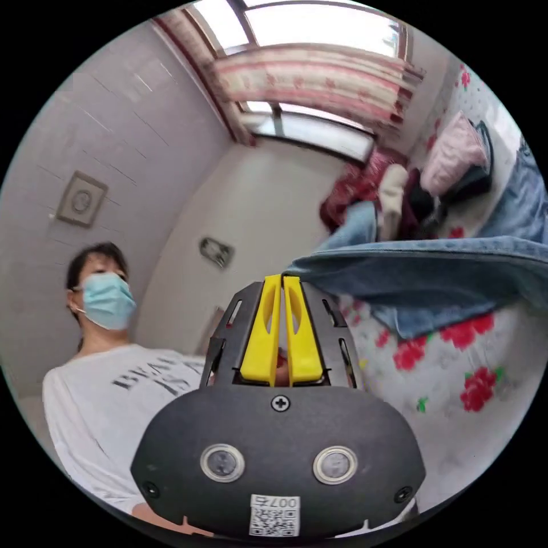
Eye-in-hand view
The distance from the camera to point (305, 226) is 1.669 metres.
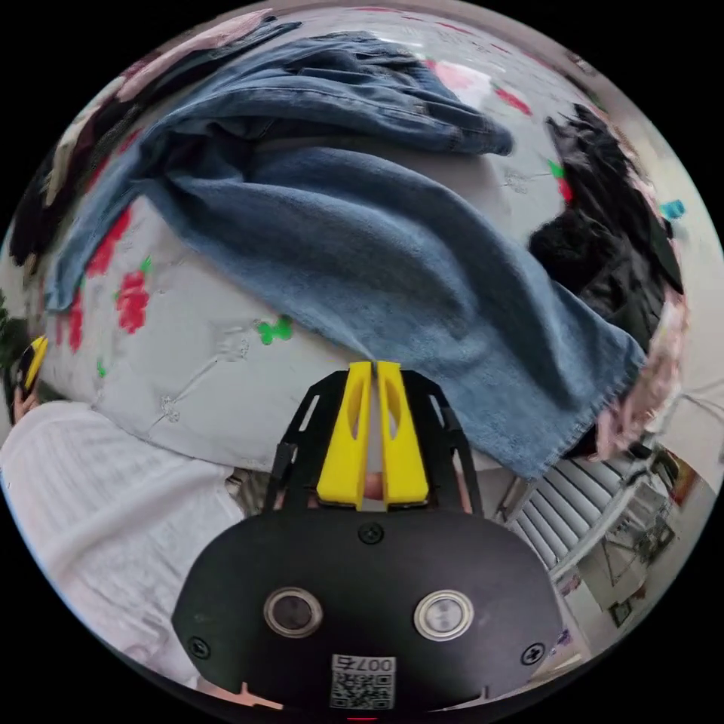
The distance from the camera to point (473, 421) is 0.191 metres.
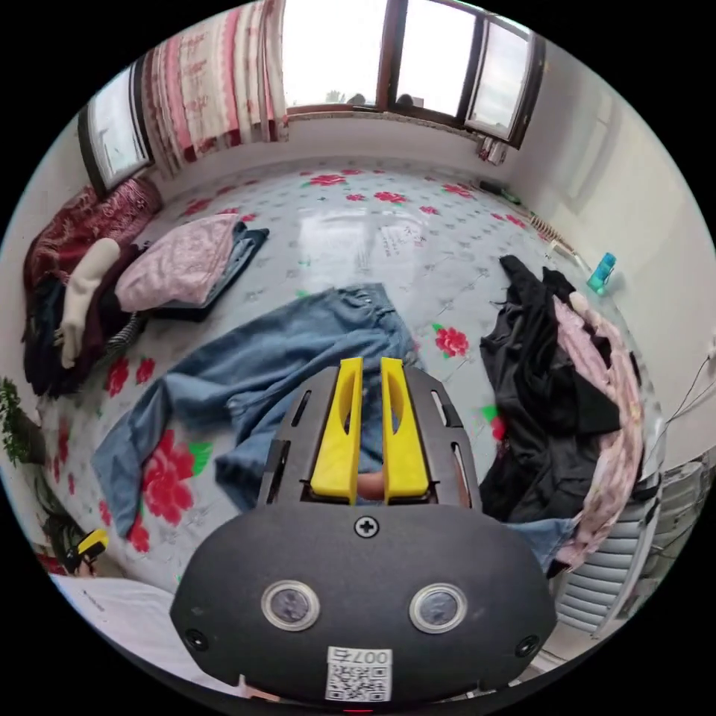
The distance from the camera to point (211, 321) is 0.430 metres.
